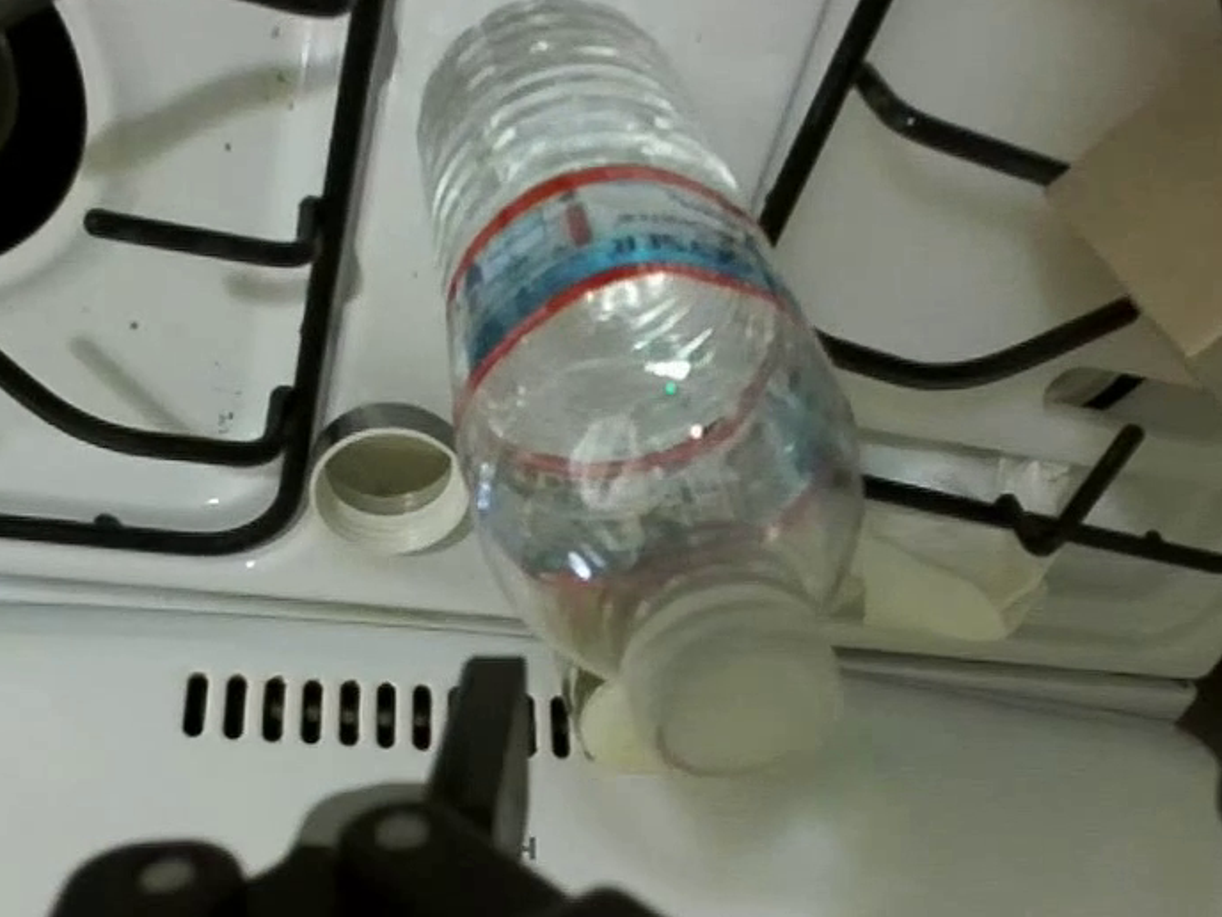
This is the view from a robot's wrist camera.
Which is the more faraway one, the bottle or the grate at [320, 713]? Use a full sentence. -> Looking at the bottle and the grate at [320, 713], the one further back is the grate.
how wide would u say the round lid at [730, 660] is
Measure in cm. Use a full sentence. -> To fit around the round lid at [730, 660], the fingers should spread 2.8 centimeters.
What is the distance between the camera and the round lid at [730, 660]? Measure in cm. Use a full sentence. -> The distance between the lens and the round lid at [730, 660] is 17.1 centimeters.
